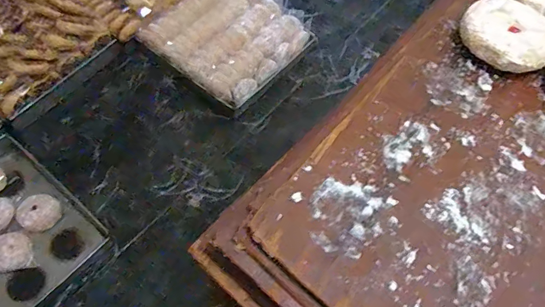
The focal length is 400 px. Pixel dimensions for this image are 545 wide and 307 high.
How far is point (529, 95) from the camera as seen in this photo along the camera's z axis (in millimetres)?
419

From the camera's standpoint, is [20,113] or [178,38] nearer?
[20,113]

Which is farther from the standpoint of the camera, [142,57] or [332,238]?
[142,57]

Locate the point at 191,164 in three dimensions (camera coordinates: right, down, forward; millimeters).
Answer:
(-230, 32, 1118)

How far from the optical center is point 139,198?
1.040 m

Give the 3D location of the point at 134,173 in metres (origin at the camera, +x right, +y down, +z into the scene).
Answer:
(-0.376, 0.055, 1.067)

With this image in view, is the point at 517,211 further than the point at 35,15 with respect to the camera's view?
No

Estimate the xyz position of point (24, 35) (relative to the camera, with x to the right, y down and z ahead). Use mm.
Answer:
(-661, -312, 1055)

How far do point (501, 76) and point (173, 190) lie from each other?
0.821 metres

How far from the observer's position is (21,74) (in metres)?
1.050

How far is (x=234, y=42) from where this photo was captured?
4.139 feet

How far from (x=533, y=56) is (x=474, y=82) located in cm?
5.5

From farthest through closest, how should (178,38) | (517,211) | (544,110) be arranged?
(178,38)
(544,110)
(517,211)

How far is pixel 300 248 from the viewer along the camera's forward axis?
30.4cm

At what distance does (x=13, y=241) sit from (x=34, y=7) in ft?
2.073

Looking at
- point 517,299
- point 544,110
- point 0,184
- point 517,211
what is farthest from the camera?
point 0,184

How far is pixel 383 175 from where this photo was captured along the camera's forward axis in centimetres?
34.7

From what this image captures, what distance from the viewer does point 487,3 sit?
0.442 m

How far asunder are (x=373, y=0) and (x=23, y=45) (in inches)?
46.54

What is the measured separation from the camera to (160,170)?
1.080 meters

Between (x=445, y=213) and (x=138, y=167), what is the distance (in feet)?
2.944

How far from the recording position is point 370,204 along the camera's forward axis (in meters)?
0.330

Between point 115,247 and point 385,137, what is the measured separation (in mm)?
810
